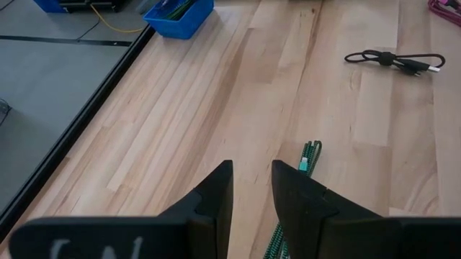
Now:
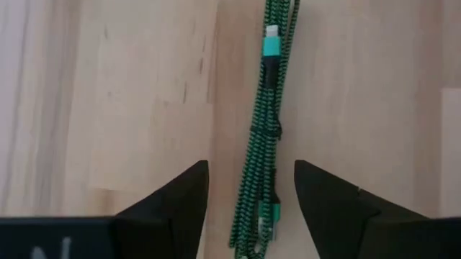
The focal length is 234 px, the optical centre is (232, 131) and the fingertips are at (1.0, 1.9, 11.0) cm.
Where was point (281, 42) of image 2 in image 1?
[308, 165]
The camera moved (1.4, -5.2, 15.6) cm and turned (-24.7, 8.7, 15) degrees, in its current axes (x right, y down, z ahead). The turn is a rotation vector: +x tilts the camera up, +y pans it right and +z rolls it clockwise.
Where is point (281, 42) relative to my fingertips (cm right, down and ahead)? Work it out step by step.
Same point in image 1: (308, 165)
Lens distortion: small
Corrected for the turn = (308, 165) rotated by (24.7, -8.7, -15) degrees = (266, 47)
Shift in x = 266 - 281 = -15 px
Pixels from centre = 266 - 232 = 34 px
Depth = (focal length * move right - pixels from centre * move ahead) / shift = (234 * 1.4 - 34 * 15.6) / (-15) = (327.6 - 530.4) / (-15) = -202.8 / (-15) = 13.5 cm
Right of the camera = (x - centre x) * depth / focal length = (281 - 232) * 13.5 / 234 = 2.8 cm
Down from the camera = (y - centre y) * depth / focal length = (42 - 131) * 13.5 / 234 = -5.1 cm
From the fingertips = (right, down, depth) - fingertips = (2.8, -5.1, 13.5) - (1.0, 1.9, 11.0) = (1.8, -7.0, 2.5) cm
Between the fingers? no
